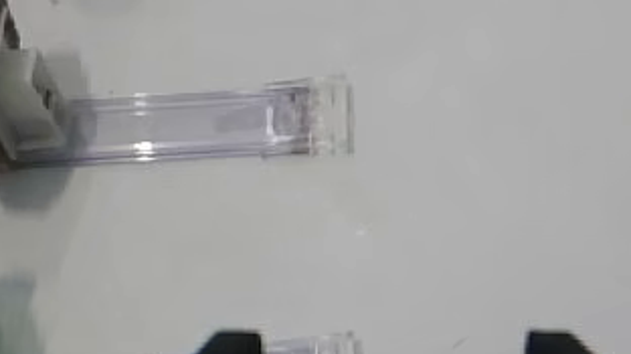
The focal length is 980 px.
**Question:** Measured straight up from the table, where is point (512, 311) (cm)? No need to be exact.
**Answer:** approximately 0 centimeters

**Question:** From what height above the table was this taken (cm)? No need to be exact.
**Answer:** approximately 32 centimeters

